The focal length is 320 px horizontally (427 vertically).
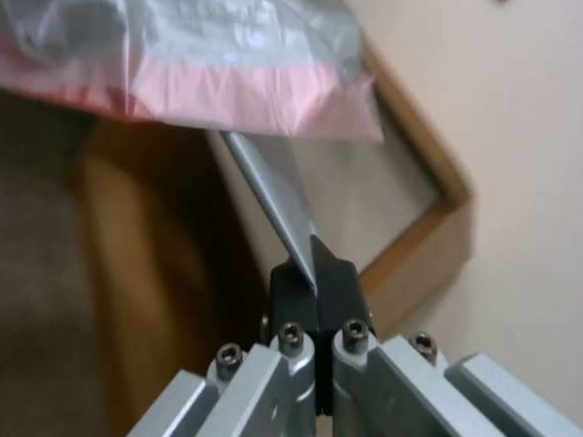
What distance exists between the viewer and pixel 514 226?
49.1 centimetres

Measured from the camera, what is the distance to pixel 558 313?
45.3 centimetres

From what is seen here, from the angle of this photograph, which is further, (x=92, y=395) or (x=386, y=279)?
(x=92, y=395)

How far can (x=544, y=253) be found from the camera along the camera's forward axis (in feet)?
1.540

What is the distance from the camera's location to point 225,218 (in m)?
0.728

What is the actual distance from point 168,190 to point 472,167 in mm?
550

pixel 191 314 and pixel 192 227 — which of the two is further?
pixel 192 227

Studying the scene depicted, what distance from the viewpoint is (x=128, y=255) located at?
46.6 cm

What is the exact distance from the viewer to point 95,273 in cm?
45.4

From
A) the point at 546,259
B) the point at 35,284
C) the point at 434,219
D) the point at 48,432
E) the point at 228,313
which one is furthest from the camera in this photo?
the point at 228,313

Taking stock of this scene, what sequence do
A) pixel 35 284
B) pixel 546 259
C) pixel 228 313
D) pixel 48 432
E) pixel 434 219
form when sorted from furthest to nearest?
pixel 228 313
pixel 546 259
pixel 35 284
pixel 48 432
pixel 434 219

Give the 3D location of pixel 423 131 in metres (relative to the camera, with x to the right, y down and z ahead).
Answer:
(0.095, -0.047, 0.230)

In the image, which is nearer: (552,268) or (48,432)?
(48,432)

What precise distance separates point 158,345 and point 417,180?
369mm

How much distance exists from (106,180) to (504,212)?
63.4 cm

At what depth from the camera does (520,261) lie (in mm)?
481

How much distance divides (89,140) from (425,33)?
0.601 metres

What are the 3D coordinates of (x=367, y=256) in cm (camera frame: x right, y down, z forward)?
(6.1, 2.3, 25.8)

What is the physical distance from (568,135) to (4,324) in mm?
769

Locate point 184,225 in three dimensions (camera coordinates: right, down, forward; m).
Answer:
(-0.206, 0.010, 0.606)

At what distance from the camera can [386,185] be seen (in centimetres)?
25.5

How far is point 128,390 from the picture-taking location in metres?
0.388

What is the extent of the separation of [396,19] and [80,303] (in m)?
0.654
